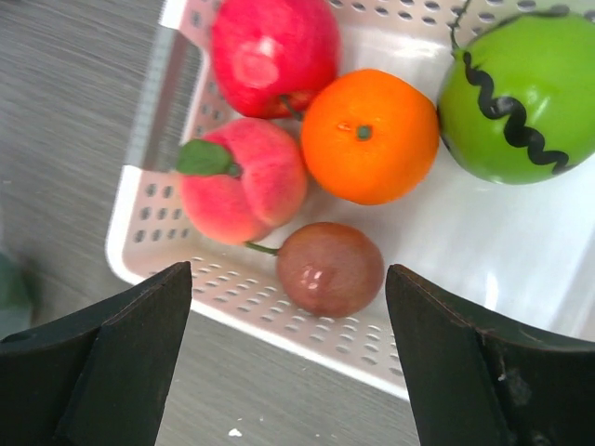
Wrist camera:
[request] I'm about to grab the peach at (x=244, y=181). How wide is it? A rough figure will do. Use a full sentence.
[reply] The true width of the peach at (x=244, y=181) is 7 cm.
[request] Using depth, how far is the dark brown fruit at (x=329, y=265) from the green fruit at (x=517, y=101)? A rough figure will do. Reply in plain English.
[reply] Straight-line distance, the dark brown fruit at (x=329, y=265) to the green fruit at (x=517, y=101): 12 cm.
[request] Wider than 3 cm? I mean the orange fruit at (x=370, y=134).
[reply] Yes
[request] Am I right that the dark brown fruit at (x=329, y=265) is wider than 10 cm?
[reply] No
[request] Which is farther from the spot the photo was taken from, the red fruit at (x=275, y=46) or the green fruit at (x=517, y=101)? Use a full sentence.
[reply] Between the green fruit at (x=517, y=101) and the red fruit at (x=275, y=46), the one that lies farther from the camera is the red fruit.
